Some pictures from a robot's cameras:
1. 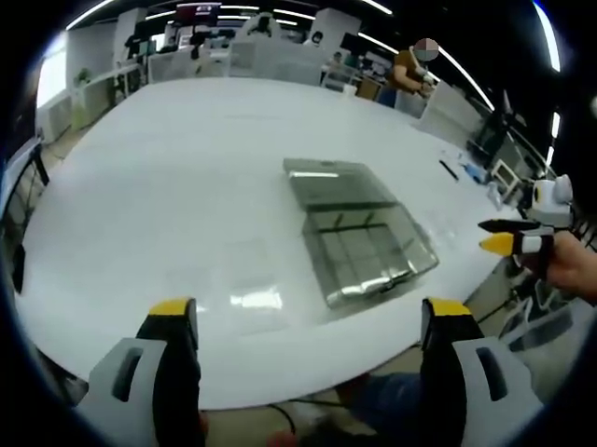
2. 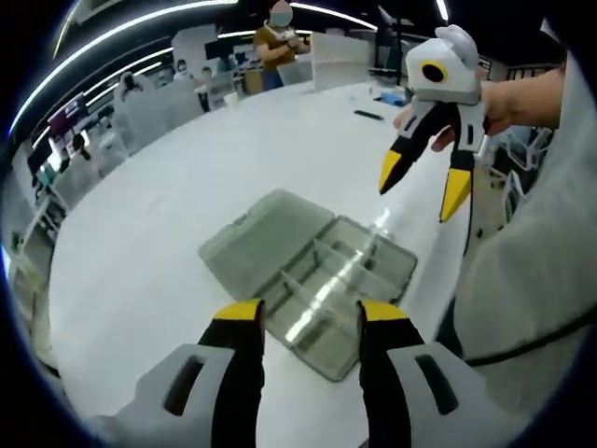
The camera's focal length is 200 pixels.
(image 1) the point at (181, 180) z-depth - 10.7 inches.
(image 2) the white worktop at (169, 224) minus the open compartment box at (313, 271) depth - 2.8 inches.
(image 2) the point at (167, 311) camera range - 8.2 inches.
